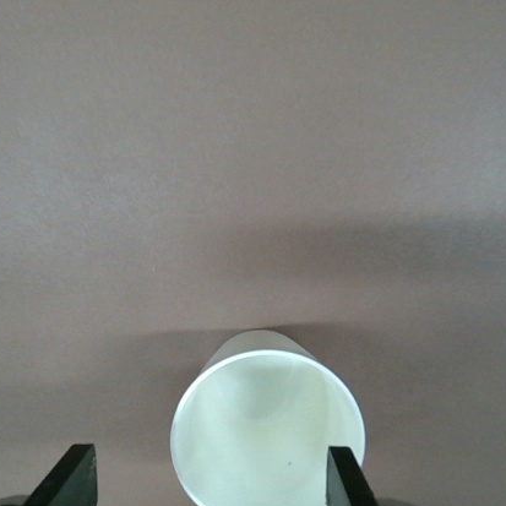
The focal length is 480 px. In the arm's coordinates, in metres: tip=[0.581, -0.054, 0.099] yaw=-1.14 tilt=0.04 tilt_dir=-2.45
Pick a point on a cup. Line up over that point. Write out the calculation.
Cup: at (265, 409)
Where the gripper would land: (220, 386)
Error right in the image ≈ 0.025 m
Error up in the image ≈ -0.015 m
Image right, in the arm's axes = (cos(yaw), sin(yaw)) = (cos(-1.14), sin(-1.14)) = (0.418, -0.909)
Image up, in the arm's axes = (-sin(yaw), cos(yaw)) = (0.909, 0.418)
Move = error right × image right + error up × image up = 0.025 × (0.418, -0.909) + (-0.015) × (0.909, 0.418) = (-0.003, -0.029) m
Target = tip + move = (0.581, -0.054) + (-0.003, -0.029) = (0.578, -0.083) m
Length of the move = √((-0.003)² + (-0.029)²) = 0.029 m
Lined up to begin with (within 0.02 m)? 0.029 ≥ 0.02, so no
